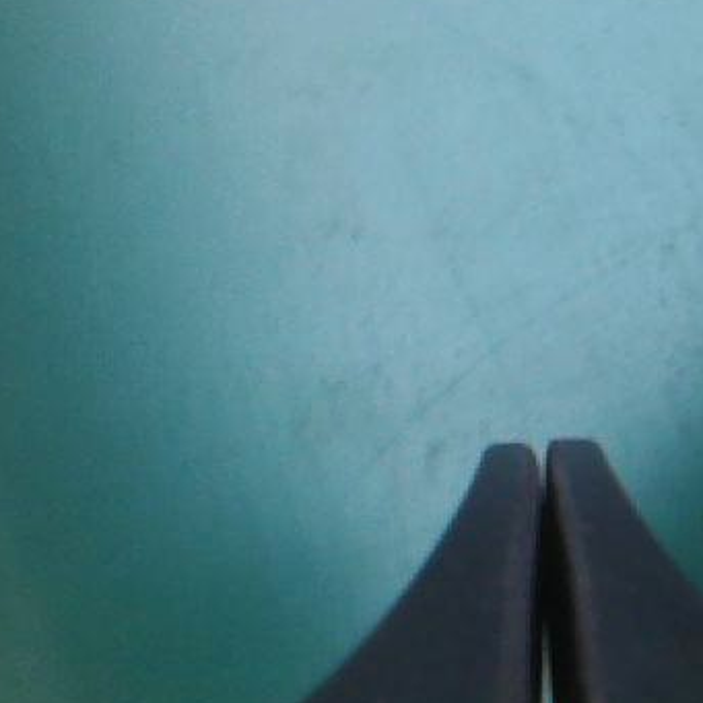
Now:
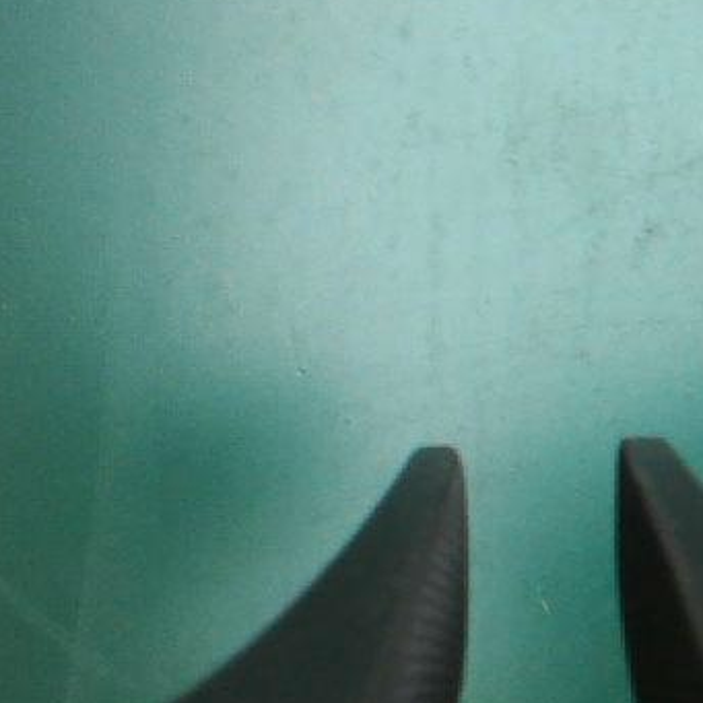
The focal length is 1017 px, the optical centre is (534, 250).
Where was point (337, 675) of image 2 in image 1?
on the gripper
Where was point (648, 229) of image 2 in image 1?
[406, 454]
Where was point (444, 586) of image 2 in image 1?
on the gripper
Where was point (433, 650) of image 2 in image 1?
on the gripper
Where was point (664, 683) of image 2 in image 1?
on the gripper
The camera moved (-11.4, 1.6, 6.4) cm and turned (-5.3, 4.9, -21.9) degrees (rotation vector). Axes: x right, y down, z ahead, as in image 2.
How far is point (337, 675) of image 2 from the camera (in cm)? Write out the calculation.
In image 1: it moves with the camera, so can't triangulate
Depth ≈ 7.3 cm
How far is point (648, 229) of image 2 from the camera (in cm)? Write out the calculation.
In image 1: (406, 454)
Lens distortion: small
Without the rotation = (406, 454) rotated by (5.3, -4.9, 21.9) degrees = (271, 284)
Parallax in x = 271 - 648 = -377 px
Pixels from centre = 271 - 534 = -263 px
Depth = (focal length × move right - pixels from centre × move ahead) / parallax = (1017 × (-11.4) - (-263) × 6.4) / (-377) = (-11593.8 - (-1683.2)) / (-377) = -9910.6 / (-377) = 26.3 cm
